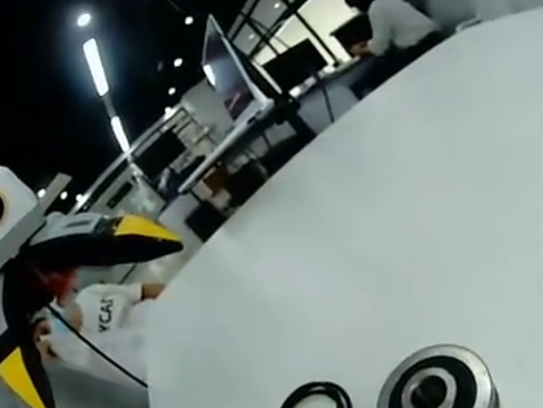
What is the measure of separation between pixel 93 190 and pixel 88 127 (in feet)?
3.125

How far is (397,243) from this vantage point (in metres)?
0.194

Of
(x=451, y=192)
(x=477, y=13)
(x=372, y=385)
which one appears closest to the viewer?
(x=372, y=385)

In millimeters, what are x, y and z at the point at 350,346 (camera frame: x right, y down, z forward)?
(40, 72, 150)

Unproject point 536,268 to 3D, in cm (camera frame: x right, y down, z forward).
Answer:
(11.4, 2.2, 10.6)

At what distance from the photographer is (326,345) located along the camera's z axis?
16.4cm

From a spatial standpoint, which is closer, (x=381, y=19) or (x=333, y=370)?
(x=333, y=370)

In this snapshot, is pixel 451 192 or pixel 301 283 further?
pixel 301 283

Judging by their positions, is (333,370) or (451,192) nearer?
(333,370)

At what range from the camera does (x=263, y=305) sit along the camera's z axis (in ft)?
0.816

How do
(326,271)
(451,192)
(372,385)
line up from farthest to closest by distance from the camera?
(326,271) → (451,192) → (372,385)

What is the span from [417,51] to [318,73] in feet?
2.668

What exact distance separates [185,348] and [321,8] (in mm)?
3620

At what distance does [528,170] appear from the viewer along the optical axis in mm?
156

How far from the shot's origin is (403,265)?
173 millimetres

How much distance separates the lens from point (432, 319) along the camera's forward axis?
5.04 inches

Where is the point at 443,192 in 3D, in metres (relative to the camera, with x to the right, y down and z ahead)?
(0.117, -0.012, 0.203)

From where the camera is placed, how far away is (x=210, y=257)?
18.56 inches

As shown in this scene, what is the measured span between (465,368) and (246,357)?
0.520 feet

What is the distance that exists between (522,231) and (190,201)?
324.1 centimetres

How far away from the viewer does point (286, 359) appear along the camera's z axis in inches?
6.96

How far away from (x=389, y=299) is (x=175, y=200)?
10.587 ft

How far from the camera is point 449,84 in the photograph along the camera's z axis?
1.295 ft
